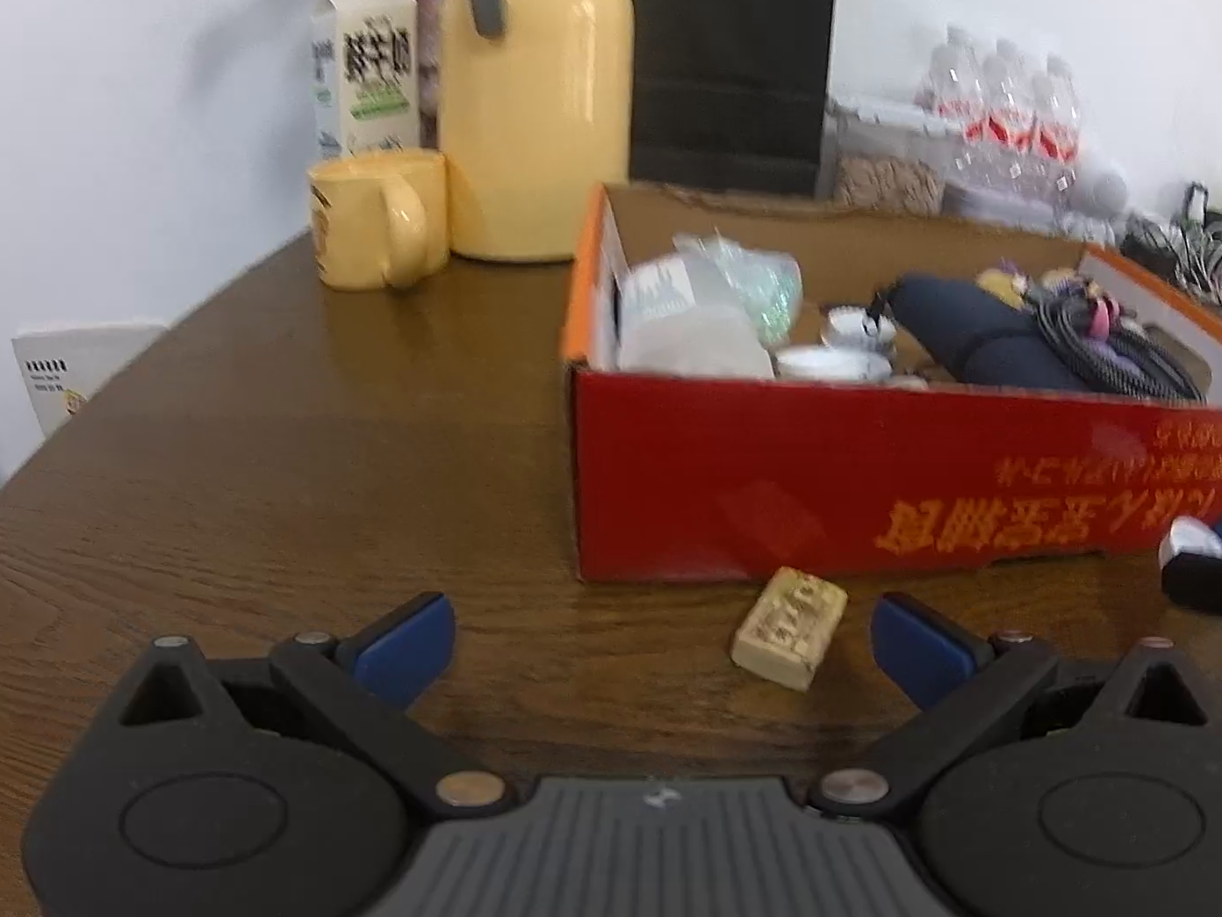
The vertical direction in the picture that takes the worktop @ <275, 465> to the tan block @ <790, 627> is down.
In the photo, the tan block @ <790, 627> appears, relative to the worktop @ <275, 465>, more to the right.
